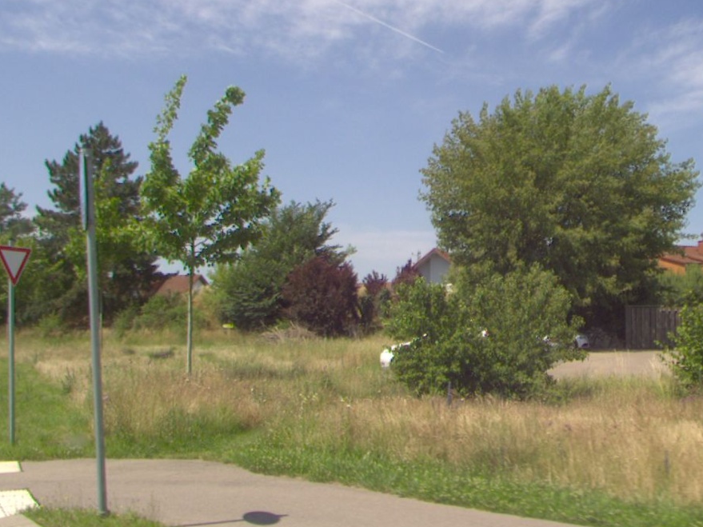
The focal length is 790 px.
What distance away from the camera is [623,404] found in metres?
11.9

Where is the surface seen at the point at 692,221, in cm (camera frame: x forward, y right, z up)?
(4284, 1943, 235)

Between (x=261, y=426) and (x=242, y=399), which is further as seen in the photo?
(x=242, y=399)

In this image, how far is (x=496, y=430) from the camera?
9.16 m

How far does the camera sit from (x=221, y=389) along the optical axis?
1419 centimetres

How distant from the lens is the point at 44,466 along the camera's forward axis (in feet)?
32.5

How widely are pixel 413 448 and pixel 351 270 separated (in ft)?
121

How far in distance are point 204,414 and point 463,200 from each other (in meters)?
28.7

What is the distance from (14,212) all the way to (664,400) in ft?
215

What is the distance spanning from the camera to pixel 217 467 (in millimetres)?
9632

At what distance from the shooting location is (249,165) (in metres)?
18.6

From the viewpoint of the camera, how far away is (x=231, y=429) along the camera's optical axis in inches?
493

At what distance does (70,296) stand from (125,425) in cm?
4571

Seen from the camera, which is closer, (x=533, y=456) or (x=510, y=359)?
(x=533, y=456)

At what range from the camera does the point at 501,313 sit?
14433 mm

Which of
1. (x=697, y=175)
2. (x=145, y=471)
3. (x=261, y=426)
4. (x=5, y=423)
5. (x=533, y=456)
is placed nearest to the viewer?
(x=533, y=456)

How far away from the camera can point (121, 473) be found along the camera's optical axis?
9.30 meters

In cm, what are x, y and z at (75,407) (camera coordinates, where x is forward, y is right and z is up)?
(1573, -514, -266)

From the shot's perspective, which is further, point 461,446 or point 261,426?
point 261,426

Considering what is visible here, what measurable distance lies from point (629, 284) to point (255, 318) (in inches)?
891

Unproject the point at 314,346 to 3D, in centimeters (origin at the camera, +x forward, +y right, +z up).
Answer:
(2779, -121, -280)

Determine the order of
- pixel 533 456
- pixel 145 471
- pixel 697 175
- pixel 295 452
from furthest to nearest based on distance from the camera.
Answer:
pixel 697 175
pixel 295 452
pixel 145 471
pixel 533 456

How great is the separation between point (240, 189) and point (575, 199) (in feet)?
72.9
